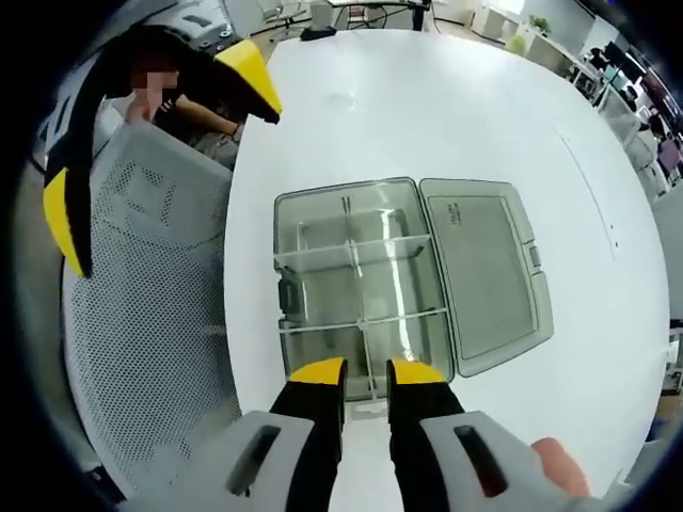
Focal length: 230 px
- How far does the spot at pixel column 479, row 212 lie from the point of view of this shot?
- 190 millimeters, roughly.
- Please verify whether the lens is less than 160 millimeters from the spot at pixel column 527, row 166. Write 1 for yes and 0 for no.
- 0
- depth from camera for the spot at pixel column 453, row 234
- Depth: 183 millimeters.
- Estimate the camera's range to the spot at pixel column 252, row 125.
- About 266 millimeters from the camera.
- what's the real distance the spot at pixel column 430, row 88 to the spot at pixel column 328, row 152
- Somewhere around 226 millimeters.
